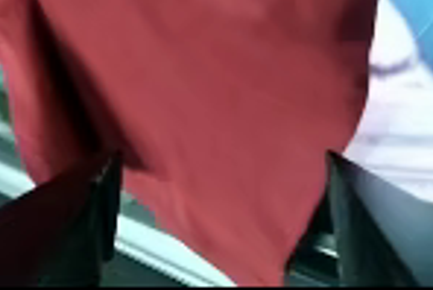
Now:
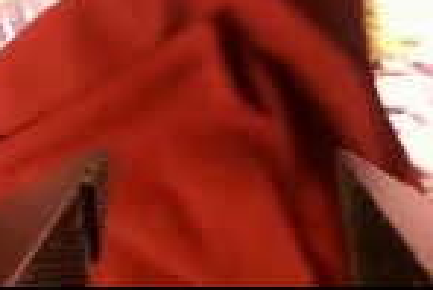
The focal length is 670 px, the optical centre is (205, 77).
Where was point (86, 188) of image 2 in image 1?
on the gripper
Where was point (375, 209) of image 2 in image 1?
on the gripper
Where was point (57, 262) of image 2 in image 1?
on the gripper
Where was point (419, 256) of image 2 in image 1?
on the gripper
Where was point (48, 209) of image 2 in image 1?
on the gripper
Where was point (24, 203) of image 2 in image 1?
on the gripper
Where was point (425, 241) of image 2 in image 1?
on the gripper
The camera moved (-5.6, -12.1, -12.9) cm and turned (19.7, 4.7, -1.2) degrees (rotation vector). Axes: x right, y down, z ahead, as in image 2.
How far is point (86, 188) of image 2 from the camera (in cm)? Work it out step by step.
Same point in image 1: it moves with the camera, so can't triangulate
Depth by eye: about 14.5 cm
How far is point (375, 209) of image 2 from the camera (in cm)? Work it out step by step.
Same point in image 1: it moves with the camera, so can't triangulate
Depth by eye: about 13.2 cm
